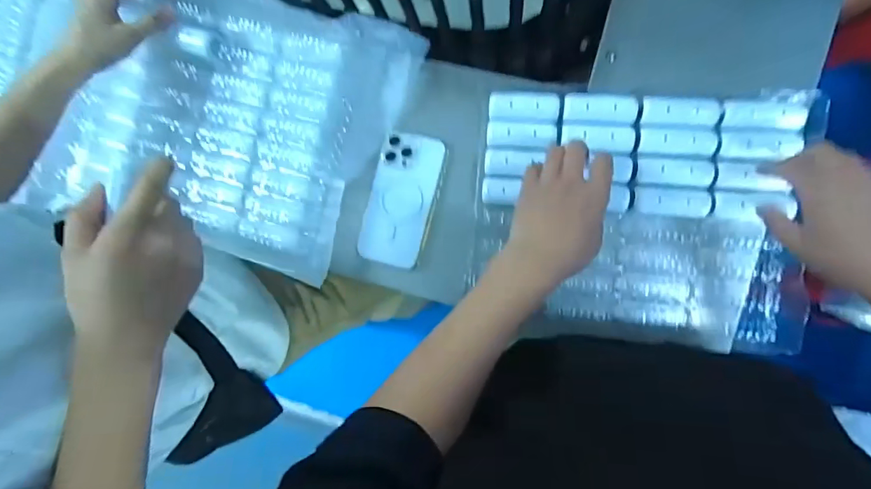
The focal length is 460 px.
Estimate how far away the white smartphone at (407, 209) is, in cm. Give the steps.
Edge pixels: (420, 134), (384, 264)
Real span parallel to the image plane ≈ 16.6 cm
Apparent span = √((420 − 384)² + (264 − 134)²) = 135 px
Depth = focal length × real span / apparent span = 460 × 16.6 / 135 = 56.6 cm
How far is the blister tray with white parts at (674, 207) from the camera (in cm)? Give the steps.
Edge pixels: (485, 131), (825, 131)
Real span parallel to the image plane ≈ 37.9 cm
Apparent span = 825 − 485 = 340 px
Depth = focal length × real span / apparent span = 460 × 37.9 / 340 = 51.3 cm
